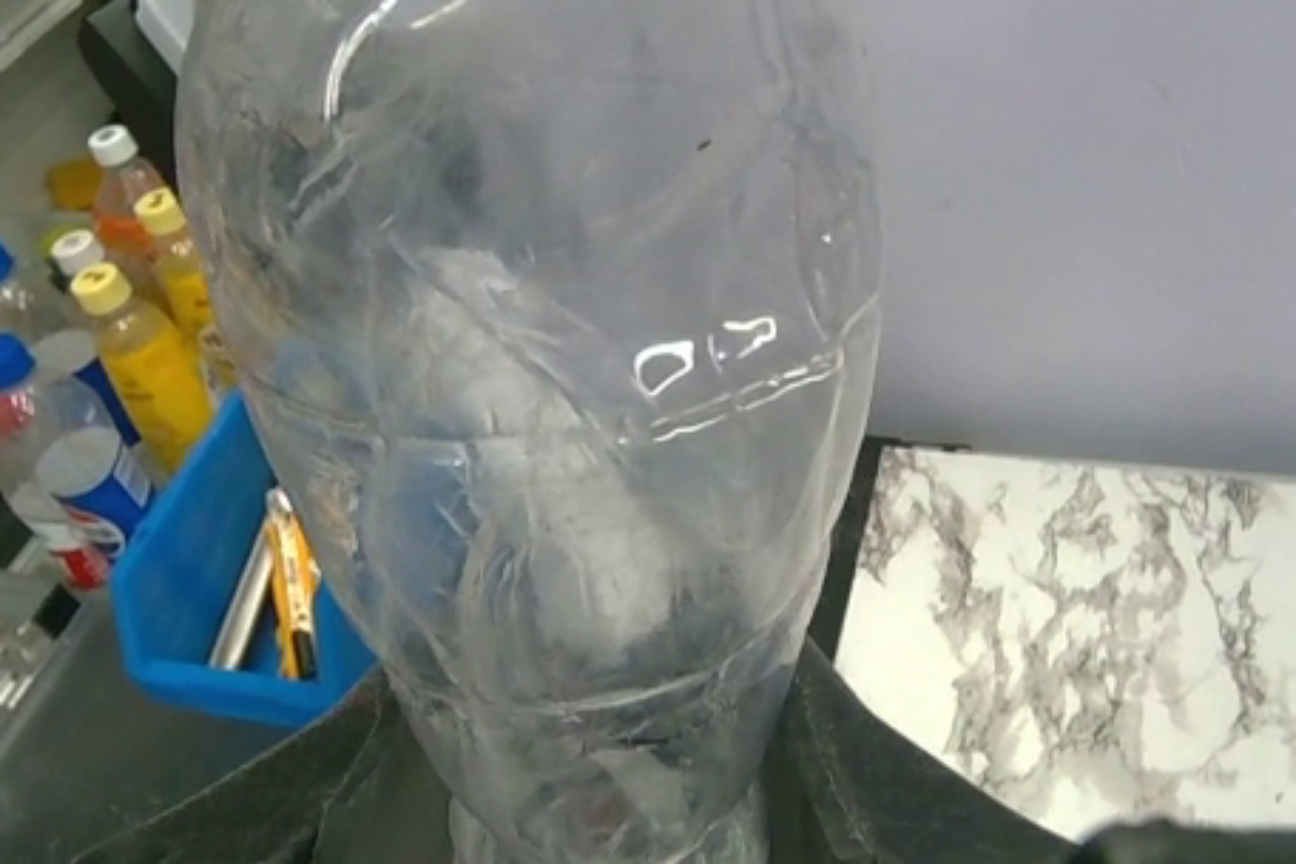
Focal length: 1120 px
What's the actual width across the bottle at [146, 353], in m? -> About 0.051 m.
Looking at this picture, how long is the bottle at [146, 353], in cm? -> About 12.5 cm.
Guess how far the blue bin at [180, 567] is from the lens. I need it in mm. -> About 706 mm.
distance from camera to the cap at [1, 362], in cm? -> About 62.7 cm.
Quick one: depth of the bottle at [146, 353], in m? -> About 0.707 m.
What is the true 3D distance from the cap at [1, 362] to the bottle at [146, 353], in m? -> About 0.093 m.
